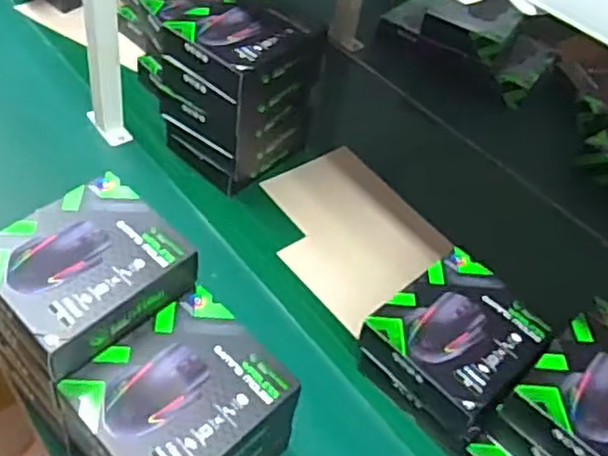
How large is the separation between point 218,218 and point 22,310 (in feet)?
1.409

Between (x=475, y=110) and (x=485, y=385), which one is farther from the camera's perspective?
(x=475, y=110)

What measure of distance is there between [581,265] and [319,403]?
21.39 inches

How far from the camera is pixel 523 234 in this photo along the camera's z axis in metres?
1.214

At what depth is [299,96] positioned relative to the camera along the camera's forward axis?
3.312 ft

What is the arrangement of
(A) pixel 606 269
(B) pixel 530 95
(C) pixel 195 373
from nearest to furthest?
(C) pixel 195 373 < (A) pixel 606 269 < (B) pixel 530 95

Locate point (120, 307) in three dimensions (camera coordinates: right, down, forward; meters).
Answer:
(-0.181, 0.077, 0.658)

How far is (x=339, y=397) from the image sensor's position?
2.829 feet

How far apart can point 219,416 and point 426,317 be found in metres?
0.299

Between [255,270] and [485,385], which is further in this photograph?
[255,270]

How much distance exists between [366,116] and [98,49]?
63.2 cm

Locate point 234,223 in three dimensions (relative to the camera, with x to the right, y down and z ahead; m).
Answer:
(-0.108, -0.008, 1.021)

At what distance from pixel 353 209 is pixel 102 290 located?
47.8 cm

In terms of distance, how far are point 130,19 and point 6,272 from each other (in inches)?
29.06

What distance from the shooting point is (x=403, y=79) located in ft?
4.447

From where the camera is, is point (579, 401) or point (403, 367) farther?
point (403, 367)

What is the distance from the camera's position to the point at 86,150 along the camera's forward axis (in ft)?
3.575

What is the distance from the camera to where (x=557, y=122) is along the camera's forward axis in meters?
1.225

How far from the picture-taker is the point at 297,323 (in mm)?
907

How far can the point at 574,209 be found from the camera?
119.6 cm

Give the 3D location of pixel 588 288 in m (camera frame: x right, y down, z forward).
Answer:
(0.460, 0.095, 1.159)

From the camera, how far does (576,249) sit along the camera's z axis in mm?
1146

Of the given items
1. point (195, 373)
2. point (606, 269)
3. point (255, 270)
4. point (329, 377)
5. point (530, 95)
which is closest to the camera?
point (195, 373)
